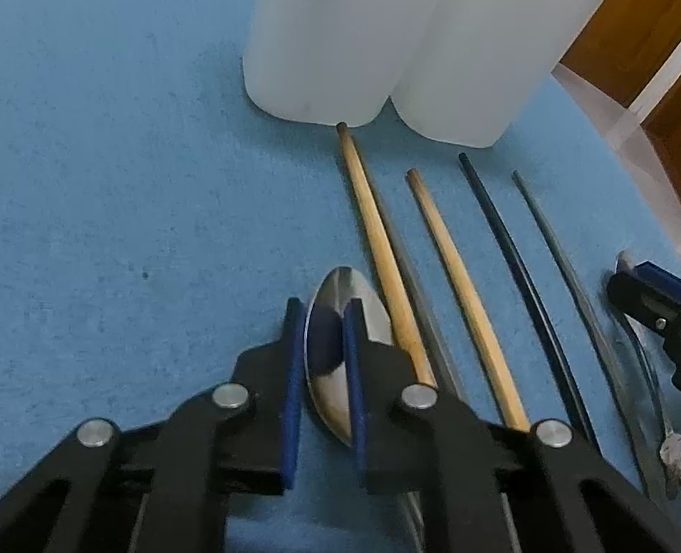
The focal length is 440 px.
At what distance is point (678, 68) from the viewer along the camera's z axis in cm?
177.0

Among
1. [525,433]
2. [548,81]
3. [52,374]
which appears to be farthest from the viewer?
[548,81]

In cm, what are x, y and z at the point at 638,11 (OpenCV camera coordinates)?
(167.4, -135.9, 165.7)

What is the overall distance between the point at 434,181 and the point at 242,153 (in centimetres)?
8.6

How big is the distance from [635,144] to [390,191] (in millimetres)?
2362

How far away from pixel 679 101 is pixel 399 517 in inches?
111.39

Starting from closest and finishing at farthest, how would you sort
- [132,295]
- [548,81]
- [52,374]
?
[52,374], [132,295], [548,81]

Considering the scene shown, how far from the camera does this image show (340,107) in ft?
0.58

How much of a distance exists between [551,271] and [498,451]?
14.0 cm

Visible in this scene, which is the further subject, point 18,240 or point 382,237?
point 382,237

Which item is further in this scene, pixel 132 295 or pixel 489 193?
pixel 489 193

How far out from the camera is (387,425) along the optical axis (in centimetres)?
7.8

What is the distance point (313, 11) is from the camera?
13.6 cm

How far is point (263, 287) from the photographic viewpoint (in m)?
0.13

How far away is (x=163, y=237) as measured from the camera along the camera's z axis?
0.424 feet

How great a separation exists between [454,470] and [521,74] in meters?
0.18

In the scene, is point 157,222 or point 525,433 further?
point 157,222

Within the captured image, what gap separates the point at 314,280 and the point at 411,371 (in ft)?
0.19

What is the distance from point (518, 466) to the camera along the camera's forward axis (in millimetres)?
69

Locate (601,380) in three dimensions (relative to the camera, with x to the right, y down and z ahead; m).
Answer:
(0.115, 0.050, 0.166)

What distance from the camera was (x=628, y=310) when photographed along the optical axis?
0.18 metres

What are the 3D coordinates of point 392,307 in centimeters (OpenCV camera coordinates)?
(1.6, 1.0, 13.9)

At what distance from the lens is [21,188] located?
116 millimetres
